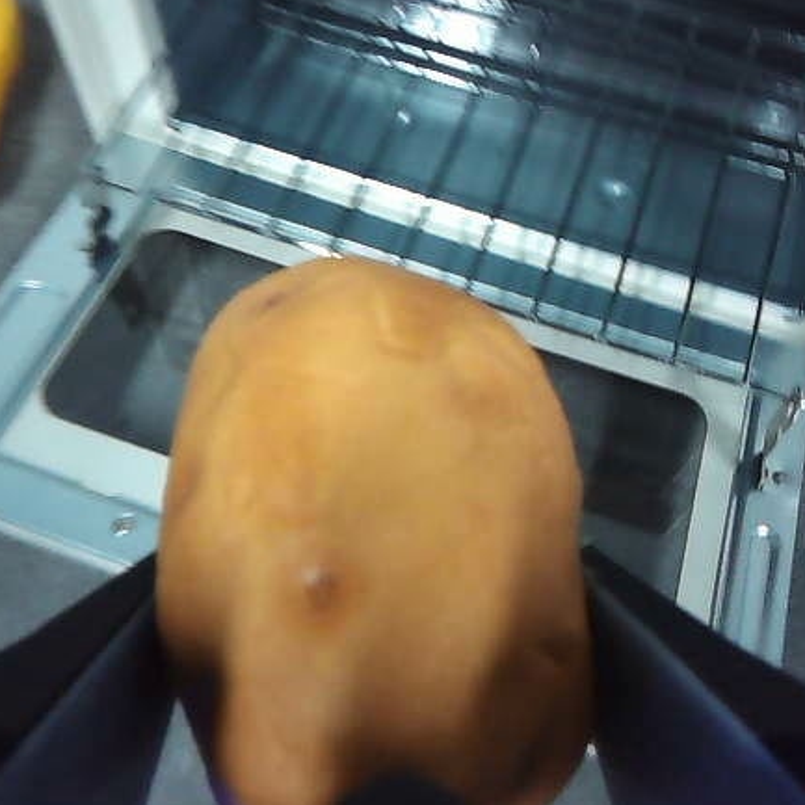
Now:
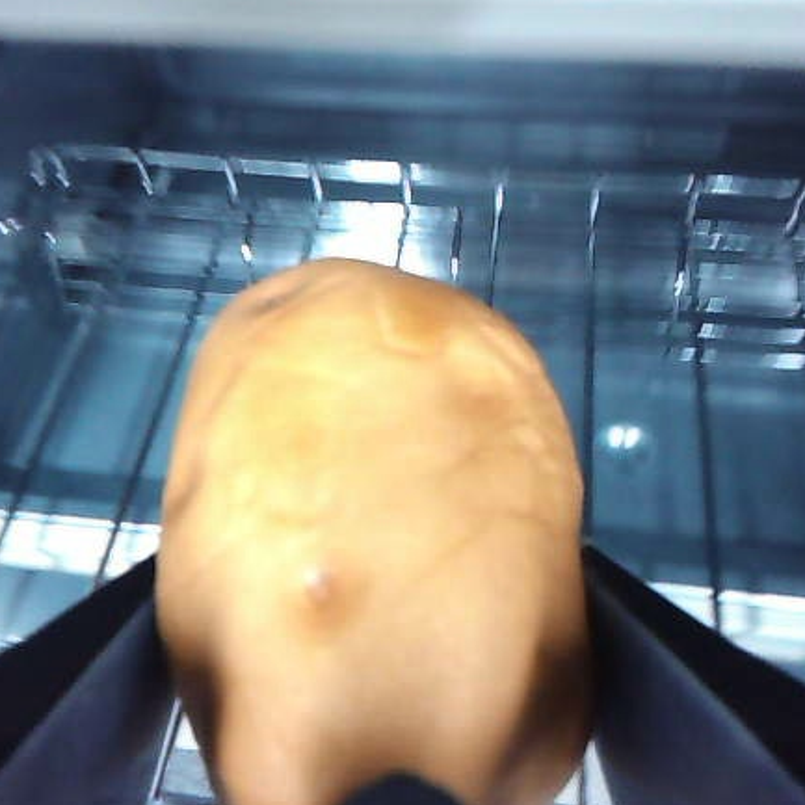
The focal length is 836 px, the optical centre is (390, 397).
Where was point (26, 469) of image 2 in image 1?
[236, 127]
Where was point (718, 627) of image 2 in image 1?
[629, 298]
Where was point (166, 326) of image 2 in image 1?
[326, 65]
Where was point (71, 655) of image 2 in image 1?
on the gripper
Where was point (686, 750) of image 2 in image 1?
on the gripper
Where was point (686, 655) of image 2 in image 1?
on the gripper
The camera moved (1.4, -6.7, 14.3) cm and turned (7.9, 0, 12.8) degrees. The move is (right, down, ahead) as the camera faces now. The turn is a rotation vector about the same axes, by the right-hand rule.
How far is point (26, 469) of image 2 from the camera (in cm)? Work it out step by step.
Same point in image 1: (236, 127)
Lens distortion: small
With the camera's turn undone = (236, 127) rotated by (-7.9, 0, -12.8) degrees = (199, 288)
Shift in y = 288 - 469 = -181 px
Pixels from centre = 288 - 397 = -109 px
Depth = (focal length * move down - pixels from centre * move ahead) / shift = (836 * (-6.7) - (-109) * 14.3) / (-181) = (-5601.2 - (-1558.7)) / (-181) = -4042.5 / (-181) = 22.3 cm
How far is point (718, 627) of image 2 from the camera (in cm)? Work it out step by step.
Same point in image 1: (629, 298)
Lens distortion: small
With the camera's turn undone = (629, 298) rotated by (-7.9, 0, -12.8) degrees = (612, 363)
Shift in y = 363 - 627 = -264 px
Pixels from centre = 363 - 397 = -34 px
Depth = (focal length * move down - pixels from centre * move ahead) / shift = (836 * (-6.7) - (-34) * 14.3) / (-264) = (-5601.2 - (-486.2)) / (-264) = -5115 / (-264) = 19.4 cm
